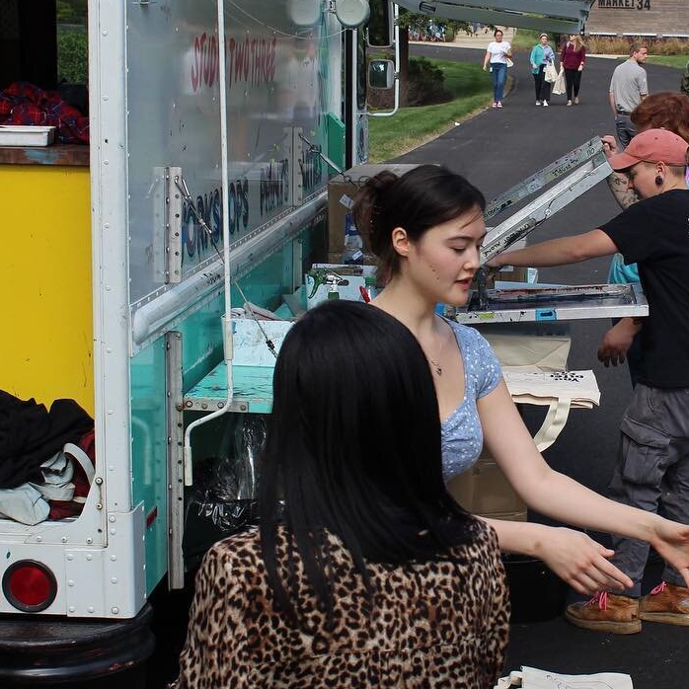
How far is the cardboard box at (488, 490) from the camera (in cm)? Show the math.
Edge pixels: (477, 459), (526, 520)
Physical span ≈ 29.3 cm
Span in pixels = √((526 − 477)² + (520 − 459)²) = 78 px
Focal length ≈ 1390 px
Distance from the camera = focal length × physical span / span in pixels = 1390 × 29.3 / 78 = 522.1 cm
